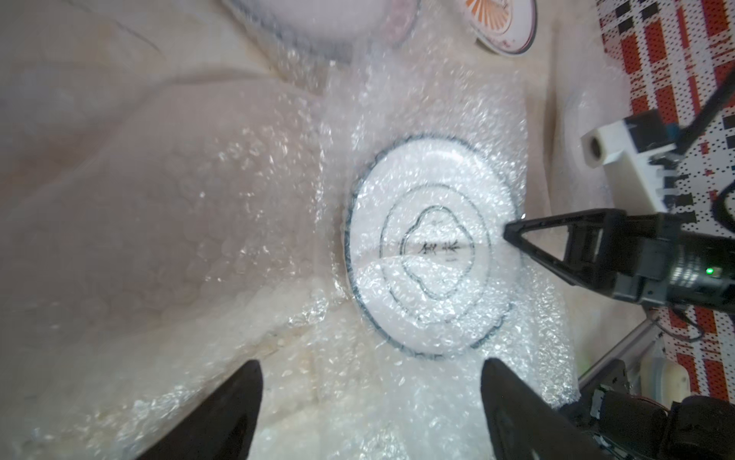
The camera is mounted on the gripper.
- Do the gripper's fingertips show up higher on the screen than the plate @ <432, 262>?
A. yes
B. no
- B
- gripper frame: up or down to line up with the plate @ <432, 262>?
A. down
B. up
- A
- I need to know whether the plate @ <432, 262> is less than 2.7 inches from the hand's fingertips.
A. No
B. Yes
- A
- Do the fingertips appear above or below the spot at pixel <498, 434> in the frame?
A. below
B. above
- B
